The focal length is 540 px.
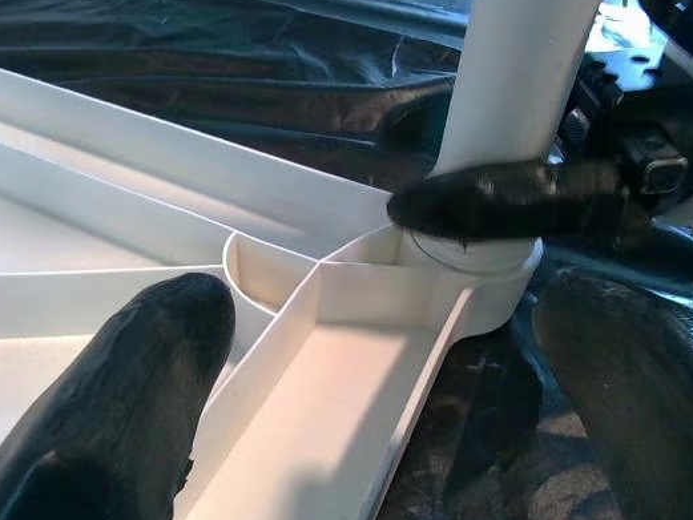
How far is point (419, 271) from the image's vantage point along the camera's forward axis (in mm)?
200

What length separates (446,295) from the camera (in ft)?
0.667

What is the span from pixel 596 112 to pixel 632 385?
0.116 metres

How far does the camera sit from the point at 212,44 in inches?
16.52

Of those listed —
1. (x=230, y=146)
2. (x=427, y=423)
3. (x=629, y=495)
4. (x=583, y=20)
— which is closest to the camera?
(x=629, y=495)

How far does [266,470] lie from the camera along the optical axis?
166 millimetres

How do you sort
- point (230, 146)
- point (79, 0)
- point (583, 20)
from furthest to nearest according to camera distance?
1. point (79, 0)
2. point (230, 146)
3. point (583, 20)

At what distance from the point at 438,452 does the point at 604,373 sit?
0.359 feet

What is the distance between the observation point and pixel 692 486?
2.49 inches

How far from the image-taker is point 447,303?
205 mm

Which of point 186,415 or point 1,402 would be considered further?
point 1,402

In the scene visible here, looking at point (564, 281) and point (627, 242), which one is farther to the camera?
point (627, 242)

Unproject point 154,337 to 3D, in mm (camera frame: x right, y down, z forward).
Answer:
(-26, 10, 72)

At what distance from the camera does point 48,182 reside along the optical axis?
245 mm

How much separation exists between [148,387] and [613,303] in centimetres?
6.7

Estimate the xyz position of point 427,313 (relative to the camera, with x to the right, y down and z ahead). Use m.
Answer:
(0.031, 0.021, 0.210)

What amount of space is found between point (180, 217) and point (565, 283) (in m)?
0.161

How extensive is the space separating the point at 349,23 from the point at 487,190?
1.139ft

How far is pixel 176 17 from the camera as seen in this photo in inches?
18.15

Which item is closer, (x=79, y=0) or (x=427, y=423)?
(x=427, y=423)

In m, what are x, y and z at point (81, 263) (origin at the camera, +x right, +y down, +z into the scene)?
(-0.114, 0.002, 0.232)

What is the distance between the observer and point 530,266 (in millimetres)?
202

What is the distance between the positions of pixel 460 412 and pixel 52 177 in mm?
201
